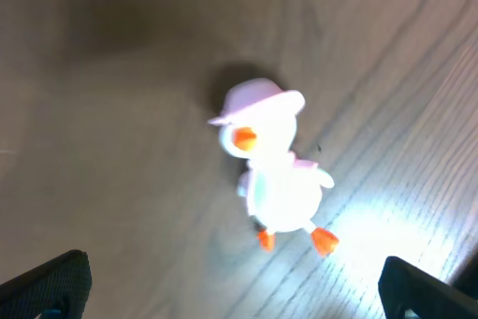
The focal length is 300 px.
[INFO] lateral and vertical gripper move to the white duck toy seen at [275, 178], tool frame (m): 0.030 right and 0.022 down
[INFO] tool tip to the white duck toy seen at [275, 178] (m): 0.120
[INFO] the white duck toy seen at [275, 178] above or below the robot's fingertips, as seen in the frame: above
